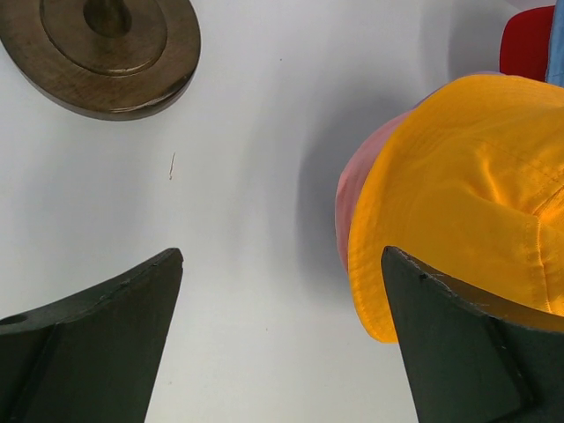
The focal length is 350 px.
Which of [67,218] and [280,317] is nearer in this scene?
[67,218]

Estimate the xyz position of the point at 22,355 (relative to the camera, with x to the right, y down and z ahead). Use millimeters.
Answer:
(-45, 24, 59)

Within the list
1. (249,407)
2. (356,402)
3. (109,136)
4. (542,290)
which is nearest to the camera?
(542,290)

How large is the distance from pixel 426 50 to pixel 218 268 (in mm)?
398

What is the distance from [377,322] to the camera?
0.265m

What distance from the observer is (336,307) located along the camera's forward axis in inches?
14.66

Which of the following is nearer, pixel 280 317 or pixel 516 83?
pixel 516 83

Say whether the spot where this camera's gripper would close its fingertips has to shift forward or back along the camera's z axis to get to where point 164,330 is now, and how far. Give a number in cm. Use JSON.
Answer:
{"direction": "back", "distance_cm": 2.2}

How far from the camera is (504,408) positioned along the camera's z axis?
7.1cm

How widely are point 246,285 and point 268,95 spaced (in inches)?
7.82

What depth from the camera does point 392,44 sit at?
1.444 ft

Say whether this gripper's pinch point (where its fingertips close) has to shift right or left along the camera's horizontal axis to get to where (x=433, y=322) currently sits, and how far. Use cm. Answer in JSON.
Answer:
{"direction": "right", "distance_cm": 4.5}

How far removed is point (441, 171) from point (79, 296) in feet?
0.684

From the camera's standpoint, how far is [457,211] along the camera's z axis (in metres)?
0.204

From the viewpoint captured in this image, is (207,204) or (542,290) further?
(207,204)

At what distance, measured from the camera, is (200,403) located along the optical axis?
30.9 centimetres

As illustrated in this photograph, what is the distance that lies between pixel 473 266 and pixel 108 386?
189 mm

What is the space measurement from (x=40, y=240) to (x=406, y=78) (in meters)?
0.440

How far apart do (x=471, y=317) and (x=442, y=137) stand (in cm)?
19.8

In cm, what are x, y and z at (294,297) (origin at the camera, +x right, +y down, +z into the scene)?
(1.0, 8.6, 35.5)

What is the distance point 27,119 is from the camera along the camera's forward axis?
0.277 metres

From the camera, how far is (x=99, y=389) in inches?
3.26

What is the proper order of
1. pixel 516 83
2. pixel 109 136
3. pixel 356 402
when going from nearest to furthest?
pixel 516 83 < pixel 109 136 < pixel 356 402

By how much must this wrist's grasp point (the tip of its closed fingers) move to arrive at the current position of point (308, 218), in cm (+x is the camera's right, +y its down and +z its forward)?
(2.7, -1.3, 22.0)

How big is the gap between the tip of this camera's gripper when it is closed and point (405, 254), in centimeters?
5.1

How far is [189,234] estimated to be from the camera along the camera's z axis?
31.9 cm

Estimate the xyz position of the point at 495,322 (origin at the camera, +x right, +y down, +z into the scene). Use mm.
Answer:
(43, 22, 70)
